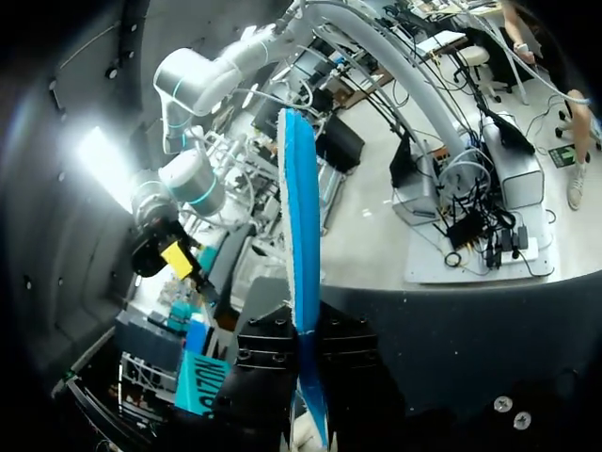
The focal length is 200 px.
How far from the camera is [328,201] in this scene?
6.477 ft

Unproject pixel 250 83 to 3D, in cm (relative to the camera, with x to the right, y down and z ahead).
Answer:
(-163.2, -429.2, 440.4)

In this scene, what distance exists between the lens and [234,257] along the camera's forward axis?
49.39 inches

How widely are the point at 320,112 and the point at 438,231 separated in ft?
12.24

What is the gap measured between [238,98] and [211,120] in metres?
1.08

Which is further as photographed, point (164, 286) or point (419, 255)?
point (164, 286)

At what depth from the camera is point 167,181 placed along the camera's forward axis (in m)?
0.33

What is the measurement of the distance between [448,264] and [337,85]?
399.5 cm

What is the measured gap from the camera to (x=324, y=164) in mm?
2050

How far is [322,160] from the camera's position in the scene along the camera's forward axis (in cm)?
212.3

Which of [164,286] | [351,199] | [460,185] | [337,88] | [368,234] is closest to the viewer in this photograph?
[460,185]

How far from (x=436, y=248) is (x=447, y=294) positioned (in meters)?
0.81

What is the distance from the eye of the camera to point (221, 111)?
4.12 m

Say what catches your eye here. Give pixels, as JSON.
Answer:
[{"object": "insole", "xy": [301, 216]}]

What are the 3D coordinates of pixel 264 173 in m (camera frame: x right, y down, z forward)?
(-0.462, -0.633, 2.077)

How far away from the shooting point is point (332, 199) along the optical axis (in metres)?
2.00

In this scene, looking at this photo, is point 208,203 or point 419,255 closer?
point 208,203

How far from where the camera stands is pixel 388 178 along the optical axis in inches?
60.37
